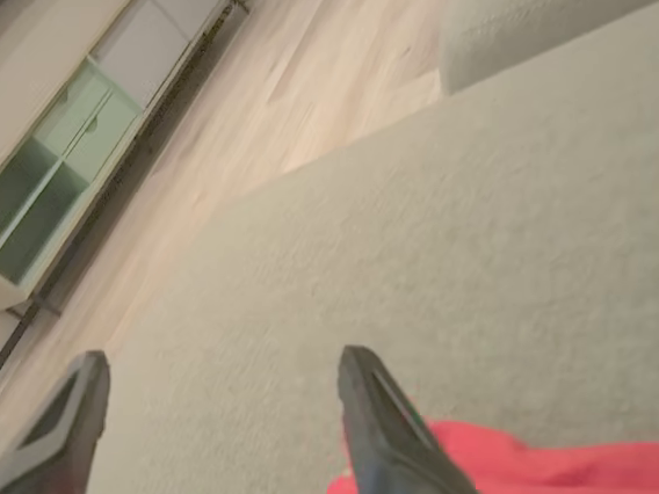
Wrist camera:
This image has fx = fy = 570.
Which is more close to camera, the spot at pixel (4, 408) or the spot at pixel (272, 49)? -> spot at pixel (4, 408)
I need to know if the spot at pixel (292, 0) is closer than 2 metres to the camera. -> No.
Which has the lower depth value, the spot at pixel (406, 26) or the spot at pixel (16, 314)? -> spot at pixel (406, 26)
Any idea how far the spot at pixel (272, 49) is from the spot at pixel (16, 314)? Answer in m. -> 1.46
How far does the spot at pixel (98, 267) lie from the point of view of this shot? Answer in m. -> 2.08
Estimate the camera's range to the spot at pixel (52, 122). Answer in m. -> 2.17
How far apart, point to point, are the spot at pixel (292, 0) and the spot at pixel (406, 26)? Answer in m. -> 1.24
